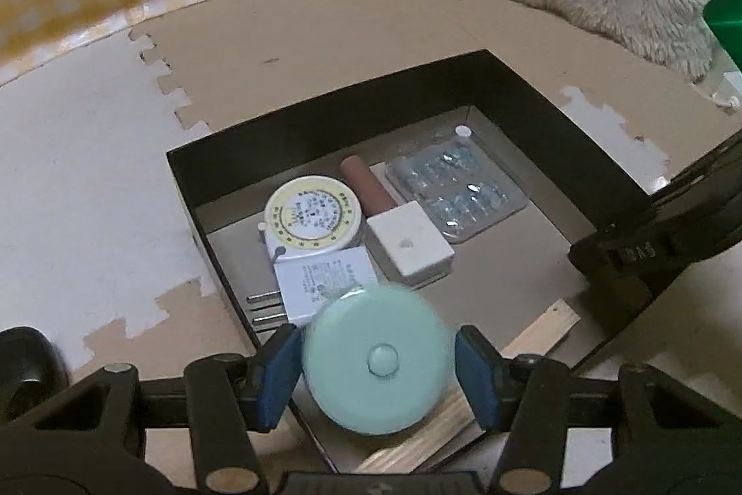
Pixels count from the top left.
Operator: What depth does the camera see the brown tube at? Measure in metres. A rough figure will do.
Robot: 0.27 m
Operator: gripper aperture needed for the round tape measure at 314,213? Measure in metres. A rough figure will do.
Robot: 0.05 m
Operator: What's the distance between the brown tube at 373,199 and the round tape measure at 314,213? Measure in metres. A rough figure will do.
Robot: 0.03 m
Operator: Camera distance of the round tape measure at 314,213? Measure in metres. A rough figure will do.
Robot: 0.26 m
